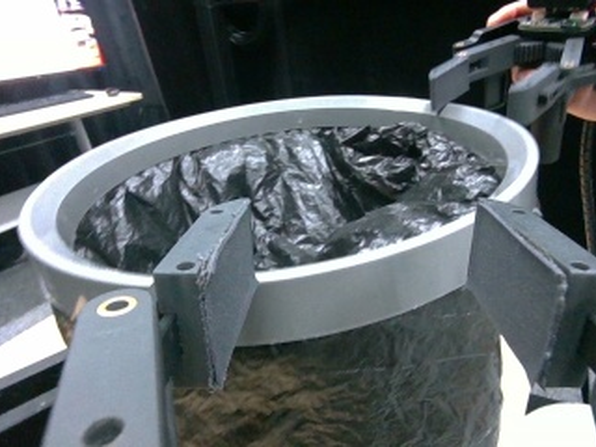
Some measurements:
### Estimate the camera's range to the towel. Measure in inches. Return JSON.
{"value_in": null}

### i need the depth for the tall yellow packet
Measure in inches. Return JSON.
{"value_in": null}

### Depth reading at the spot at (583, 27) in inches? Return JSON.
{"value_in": 10}

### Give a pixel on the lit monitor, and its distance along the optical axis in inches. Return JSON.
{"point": [19, 38], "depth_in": 71}

